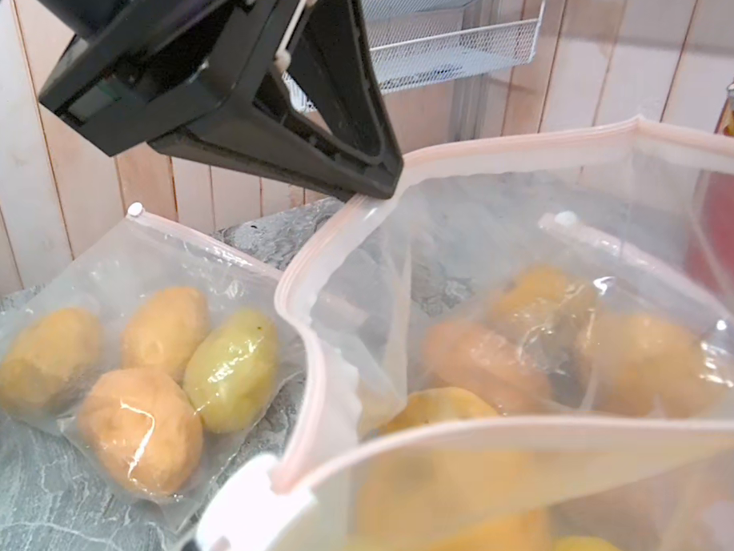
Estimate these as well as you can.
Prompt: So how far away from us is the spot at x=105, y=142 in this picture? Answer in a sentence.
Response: The estimated depth of the spot at x=105, y=142 from the camera is 14.0 centimetres.

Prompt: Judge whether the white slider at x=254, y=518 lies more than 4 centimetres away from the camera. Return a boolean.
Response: true

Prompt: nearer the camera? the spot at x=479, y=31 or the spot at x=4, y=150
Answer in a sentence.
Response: Comparing the spot at x=479, y=31 with the spot at x=4, y=150, the nearer to the camera is the spot at x=4, y=150.

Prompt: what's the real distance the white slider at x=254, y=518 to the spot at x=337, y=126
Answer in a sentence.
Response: The estimated distance from the spot at x=337, y=126 to the white slider at x=254, y=518 is 11.4 centimetres.

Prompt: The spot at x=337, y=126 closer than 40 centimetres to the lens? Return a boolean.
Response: true

